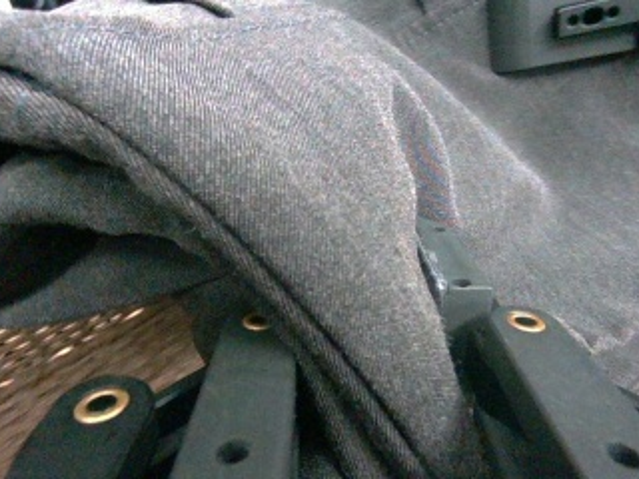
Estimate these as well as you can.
> From the camera, how far is the spot at <256, 250>? Use centimeters. Reply in plain English.
Around 6.2 centimetres.
> Give me the range from the camera to the spot at <324, 230>. Use centimeters. Reply in plain English.
Around 6.4 centimetres.
> How far off is the spot at <526, 334> from whoever took this picture? Use centimeters. Reply in plain English.
The spot at <526, 334> sits about 6.9 centimetres away.
